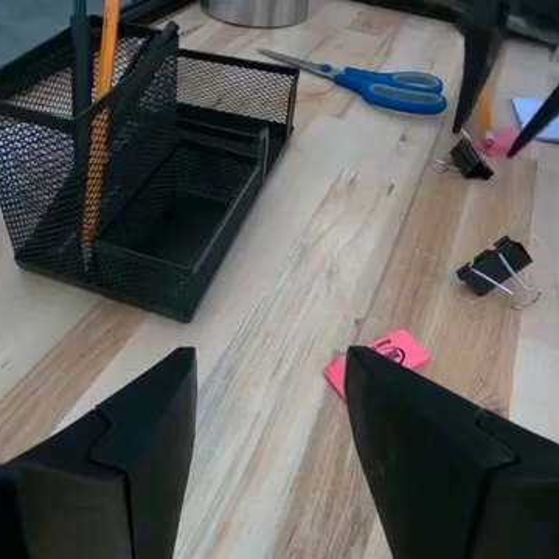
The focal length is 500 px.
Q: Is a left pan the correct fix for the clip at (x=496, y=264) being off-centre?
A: no
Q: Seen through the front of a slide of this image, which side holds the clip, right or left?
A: right
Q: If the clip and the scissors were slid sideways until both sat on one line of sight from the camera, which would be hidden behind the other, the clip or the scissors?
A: the scissors
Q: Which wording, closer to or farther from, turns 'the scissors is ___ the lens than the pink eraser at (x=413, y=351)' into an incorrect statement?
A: closer to
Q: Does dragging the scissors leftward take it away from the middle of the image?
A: no
